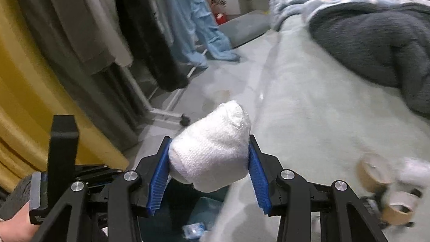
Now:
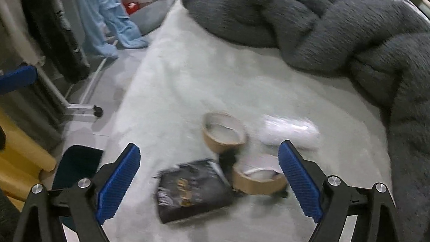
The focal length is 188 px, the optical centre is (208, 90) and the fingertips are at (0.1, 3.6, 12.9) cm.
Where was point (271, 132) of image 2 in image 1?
[411, 172]
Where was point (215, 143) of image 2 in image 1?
[374, 182]
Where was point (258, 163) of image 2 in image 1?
[394, 199]
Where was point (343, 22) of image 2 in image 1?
out of view
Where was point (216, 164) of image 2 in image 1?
[374, 202]
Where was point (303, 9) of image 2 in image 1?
[424, 54]
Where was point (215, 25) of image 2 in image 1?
[353, 59]
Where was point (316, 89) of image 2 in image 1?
[426, 131]
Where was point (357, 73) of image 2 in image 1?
out of view
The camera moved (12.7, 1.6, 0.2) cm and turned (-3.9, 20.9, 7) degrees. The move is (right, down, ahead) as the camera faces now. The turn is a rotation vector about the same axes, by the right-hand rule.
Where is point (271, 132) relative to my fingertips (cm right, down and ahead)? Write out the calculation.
Same point in image 1: (411, 172)
Lens distortion: too large to triangulate
Estimated depth: about 18.3 cm
Right of the camera: about 6.5 cm
Down from the camera: about 4.3 cm
From the fingertips = (right, down, depth) - fingertips = (6.5, 4.3, 18.3) - (0.1, 3.6, 12.9) = (6.4, 0.7, 5.4) cm
Between the fingers? no
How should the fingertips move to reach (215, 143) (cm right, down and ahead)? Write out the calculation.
Same point in image 1: (374, 182)
Lens distortion: too large to triangulate
Estimated depth: about 18.7 cm
Right of the camera = (x - centre x) * depth / focal length = (215 - 208) * 18.7 / 188 = 0.7 cm
Down from the camera = (y - centre y) * depth / focal length = (143 - 90) * 18.7 / 188 = 5.3 cm
From the fingertips = (right, down, depth) - fingertips = (0.7, 5.3, 18.7) - (0.1, 3.6, 12.9) = (0.6, 1.7, 5.8) cm
Between the fingers? no
